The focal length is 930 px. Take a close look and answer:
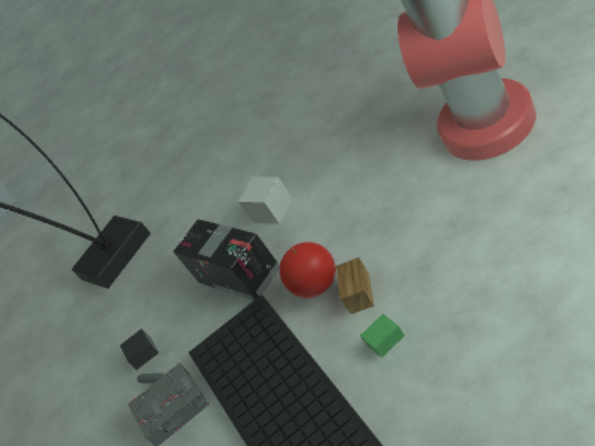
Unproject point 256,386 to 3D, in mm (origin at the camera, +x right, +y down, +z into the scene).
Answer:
(-52, 208, 1184)

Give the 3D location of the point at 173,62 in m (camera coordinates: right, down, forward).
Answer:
(-0.249, -0.323, 1.878)

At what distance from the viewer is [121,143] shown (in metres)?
1.761

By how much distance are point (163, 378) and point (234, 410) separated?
13.1 cm

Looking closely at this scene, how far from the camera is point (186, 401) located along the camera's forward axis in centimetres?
120.7

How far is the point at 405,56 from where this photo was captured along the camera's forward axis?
120.6 centimetres

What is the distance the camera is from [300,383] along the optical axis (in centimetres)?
115.5

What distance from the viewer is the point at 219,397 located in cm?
120.5

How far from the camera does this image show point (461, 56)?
1.185 meters

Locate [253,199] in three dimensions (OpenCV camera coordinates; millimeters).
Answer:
(-65, -35, 1384)

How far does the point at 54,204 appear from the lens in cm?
172.5

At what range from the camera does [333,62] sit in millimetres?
1622

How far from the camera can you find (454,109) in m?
1.282
